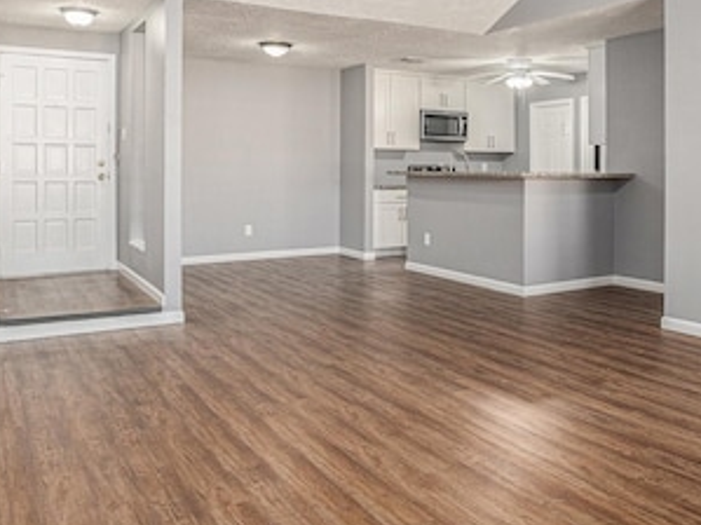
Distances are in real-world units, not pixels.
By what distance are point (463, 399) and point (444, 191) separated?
4018mm

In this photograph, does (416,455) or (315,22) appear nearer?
(416,455)

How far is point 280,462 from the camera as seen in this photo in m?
3.02

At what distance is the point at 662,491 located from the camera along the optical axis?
253 centimetres

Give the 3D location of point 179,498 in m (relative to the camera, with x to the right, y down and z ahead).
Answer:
(-0.59, 0.83, 2.77)

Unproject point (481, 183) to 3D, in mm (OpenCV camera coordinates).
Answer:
(1300, -776, 6719)

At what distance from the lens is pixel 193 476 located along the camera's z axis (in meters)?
2.95

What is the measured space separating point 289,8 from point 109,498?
432 cm

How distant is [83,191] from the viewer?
7967 mm

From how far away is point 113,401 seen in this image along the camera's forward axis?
3.93 metres

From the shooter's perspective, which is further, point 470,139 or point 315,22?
point 470,139

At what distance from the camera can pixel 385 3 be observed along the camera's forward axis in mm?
6038

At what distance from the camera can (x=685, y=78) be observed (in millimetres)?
4558

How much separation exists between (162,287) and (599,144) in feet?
14.7

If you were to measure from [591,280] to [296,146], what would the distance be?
4443 mm

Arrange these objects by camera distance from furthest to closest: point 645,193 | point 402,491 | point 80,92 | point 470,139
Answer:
point 470,139, point 80,92, point 645,193, point 402,491

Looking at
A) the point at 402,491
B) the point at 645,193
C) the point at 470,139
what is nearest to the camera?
the point at 402,491

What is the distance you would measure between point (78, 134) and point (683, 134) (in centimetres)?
611

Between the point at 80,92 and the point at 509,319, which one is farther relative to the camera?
the point at 80,92

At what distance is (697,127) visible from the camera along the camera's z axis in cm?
452

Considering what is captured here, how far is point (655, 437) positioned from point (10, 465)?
2.68 meters

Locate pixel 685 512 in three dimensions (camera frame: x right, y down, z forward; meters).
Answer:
(1.15, 0.85, 2.37)

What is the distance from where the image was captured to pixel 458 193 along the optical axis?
7.14 meters
